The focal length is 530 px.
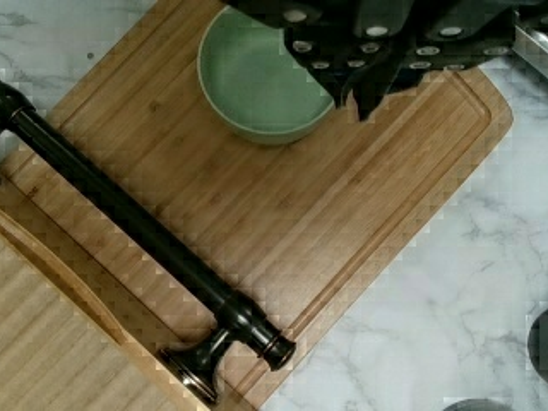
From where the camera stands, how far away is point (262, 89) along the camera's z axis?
1.452 ft

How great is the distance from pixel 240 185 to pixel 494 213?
21.3 centimetres

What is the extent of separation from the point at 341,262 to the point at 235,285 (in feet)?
0.286

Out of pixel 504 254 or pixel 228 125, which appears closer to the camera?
pixel 228 125

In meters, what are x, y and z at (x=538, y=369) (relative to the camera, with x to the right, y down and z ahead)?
(0.210, 0.130, 0.431)

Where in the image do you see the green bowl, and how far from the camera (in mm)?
(259,84), 443 mm

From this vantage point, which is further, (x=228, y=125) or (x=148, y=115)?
(x=148, y=115)

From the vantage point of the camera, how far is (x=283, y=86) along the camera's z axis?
0.443m

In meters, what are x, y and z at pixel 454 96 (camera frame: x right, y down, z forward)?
(0.150, -0.091, 0.447)

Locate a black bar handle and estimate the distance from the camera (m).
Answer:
[131,232], 0.362 m

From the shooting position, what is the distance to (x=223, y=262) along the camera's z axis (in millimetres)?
428

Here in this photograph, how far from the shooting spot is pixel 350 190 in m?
0.435

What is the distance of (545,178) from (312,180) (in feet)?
0.646

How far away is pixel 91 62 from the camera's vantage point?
470mm

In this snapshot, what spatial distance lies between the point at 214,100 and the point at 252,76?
0.043m

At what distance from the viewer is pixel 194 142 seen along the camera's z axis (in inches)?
17.41

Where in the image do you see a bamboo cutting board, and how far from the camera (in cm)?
(291, 213), 43.3 cm

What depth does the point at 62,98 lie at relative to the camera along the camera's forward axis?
446mm

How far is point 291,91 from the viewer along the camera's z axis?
442mm

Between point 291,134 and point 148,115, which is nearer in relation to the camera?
point 291,134
